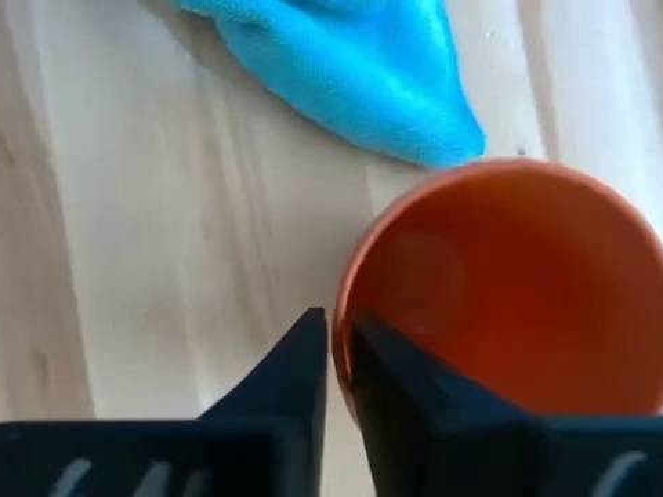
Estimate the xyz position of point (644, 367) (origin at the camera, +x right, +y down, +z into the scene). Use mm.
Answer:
(77, 30, 116)

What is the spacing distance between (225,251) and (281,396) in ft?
0.461

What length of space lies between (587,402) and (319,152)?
0.457 ft

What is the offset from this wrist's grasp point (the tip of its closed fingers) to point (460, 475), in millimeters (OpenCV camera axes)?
(12, 6, -60)

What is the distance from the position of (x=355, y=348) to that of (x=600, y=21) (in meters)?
0.230

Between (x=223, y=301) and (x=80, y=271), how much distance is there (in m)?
0.063

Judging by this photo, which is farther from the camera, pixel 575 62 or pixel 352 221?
pixel 575 62

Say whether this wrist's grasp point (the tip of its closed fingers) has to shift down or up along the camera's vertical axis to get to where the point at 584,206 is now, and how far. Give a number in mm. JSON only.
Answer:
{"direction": "up", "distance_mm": 30}

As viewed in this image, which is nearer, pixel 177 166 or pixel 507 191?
pixel 507 191

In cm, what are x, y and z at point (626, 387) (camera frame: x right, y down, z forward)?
(7.3, 3.5, 11.7)

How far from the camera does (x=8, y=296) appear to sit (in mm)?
181

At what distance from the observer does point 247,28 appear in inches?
6.83

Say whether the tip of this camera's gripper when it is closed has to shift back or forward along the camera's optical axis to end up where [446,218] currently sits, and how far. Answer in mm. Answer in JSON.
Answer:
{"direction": "forward", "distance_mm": 51}

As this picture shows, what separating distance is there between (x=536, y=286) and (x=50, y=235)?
7.55 inches

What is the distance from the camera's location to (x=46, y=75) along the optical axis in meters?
0.187

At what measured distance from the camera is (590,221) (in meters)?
0.125

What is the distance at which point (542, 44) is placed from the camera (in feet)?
0.740

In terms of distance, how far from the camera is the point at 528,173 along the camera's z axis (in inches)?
4.66

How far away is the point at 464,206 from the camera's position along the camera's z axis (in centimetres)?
14.9

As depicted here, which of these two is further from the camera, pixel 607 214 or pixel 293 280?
pixel 293 280

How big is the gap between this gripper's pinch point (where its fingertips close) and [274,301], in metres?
0.094

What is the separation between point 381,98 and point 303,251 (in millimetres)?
74

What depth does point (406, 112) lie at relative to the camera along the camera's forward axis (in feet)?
0.630

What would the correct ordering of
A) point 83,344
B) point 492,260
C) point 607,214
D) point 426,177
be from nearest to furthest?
1. point 607,214
2. point 492,260
3. point 83,344
4. point 426,177

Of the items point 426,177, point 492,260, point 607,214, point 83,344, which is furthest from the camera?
point 426,177

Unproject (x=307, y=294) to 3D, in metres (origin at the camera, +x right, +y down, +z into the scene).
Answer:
(-0.011, 0.021, 0.202)

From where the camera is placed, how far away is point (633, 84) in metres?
0.232
